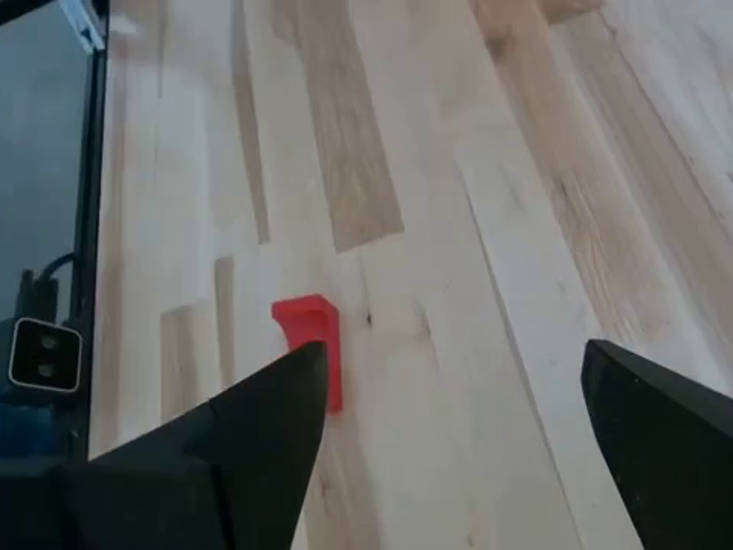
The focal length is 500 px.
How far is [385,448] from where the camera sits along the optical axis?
0.263m

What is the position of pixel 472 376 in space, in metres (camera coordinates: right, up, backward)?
(0.057, -0.054, -0.260)

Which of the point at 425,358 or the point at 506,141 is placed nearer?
the point at 425,358

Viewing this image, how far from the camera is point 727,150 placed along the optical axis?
255 millimetres

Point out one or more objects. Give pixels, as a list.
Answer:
- arch (332, 344)

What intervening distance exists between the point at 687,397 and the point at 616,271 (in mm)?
203

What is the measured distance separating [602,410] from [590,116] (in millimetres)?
253

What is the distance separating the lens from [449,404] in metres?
0.259

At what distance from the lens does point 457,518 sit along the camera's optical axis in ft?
0.779

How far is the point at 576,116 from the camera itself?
0.295 meters

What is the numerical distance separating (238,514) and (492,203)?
0.840ft

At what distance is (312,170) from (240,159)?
64mm

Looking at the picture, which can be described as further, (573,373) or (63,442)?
(63,442)

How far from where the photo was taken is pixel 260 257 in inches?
13.31

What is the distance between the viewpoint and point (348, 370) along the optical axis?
286 millimetres

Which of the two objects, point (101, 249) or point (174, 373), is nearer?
point (174, 373)

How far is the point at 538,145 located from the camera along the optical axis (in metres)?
0.297

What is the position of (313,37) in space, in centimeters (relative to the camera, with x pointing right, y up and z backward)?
(-4.1, 19.1, -40.3)
